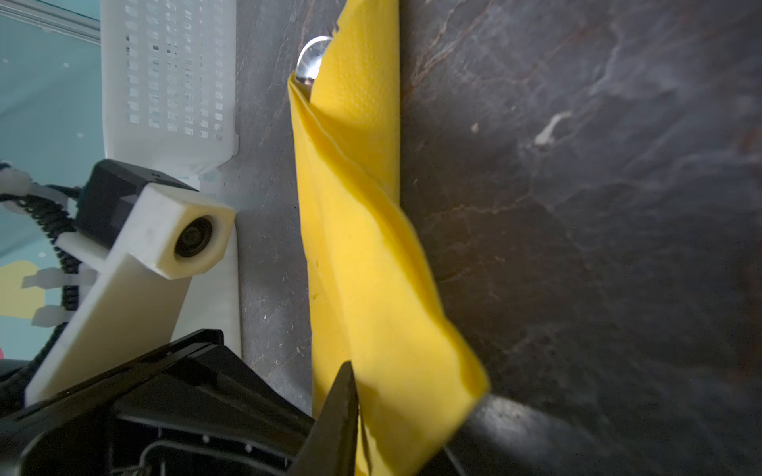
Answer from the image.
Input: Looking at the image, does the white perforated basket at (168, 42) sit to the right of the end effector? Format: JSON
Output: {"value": false}
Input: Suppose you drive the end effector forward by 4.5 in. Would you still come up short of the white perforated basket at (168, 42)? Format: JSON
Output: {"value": true}
